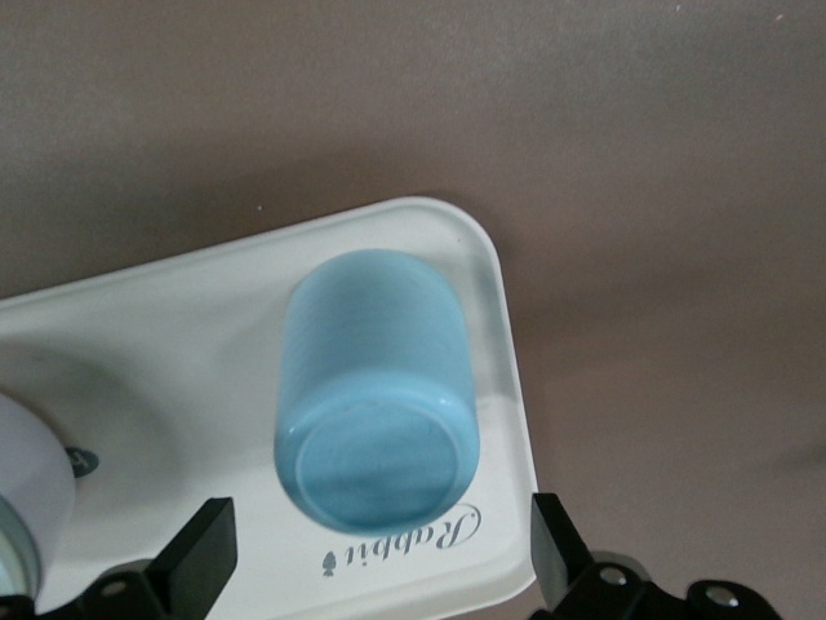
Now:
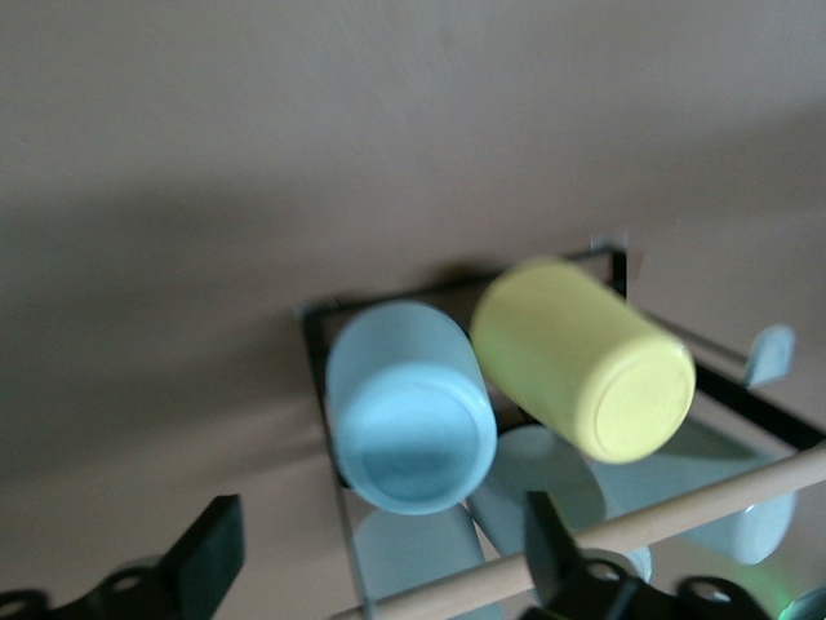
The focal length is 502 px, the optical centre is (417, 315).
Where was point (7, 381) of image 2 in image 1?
[644, 337]
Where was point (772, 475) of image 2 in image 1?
out of view
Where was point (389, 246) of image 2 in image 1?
out of view
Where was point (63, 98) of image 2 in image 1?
out of view
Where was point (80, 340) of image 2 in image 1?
[735, 286]
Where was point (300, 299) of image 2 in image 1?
out of view
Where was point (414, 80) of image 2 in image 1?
out of view
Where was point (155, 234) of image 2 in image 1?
out of view
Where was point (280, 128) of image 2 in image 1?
out of view
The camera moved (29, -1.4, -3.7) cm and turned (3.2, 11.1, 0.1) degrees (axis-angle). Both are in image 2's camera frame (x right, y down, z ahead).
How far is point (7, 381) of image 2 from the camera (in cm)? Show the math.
In image 1: (644, 337)
Lens distortion: small
Corrected for the turn = (644, 337) rotated by (-3.2, -11.1, -0.1) degrees = (536, 363)
Parallax in x = 536 − 7 = 529 px
Pixels from centre = 536 − 417 = 119 px
Depth = (focal length × move right − pixels from centre × move ahead) ÷ parallax = (502 × 29 − 119 × (-3.7)) ÷ 529 = (14558 − (-440.3)) ÷ 529 = 14998.3 ÷ 529 = 28.4 cm
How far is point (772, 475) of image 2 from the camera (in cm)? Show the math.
In image 1: out of view, so can't triangulate
Depth ≈ 22.2 cm
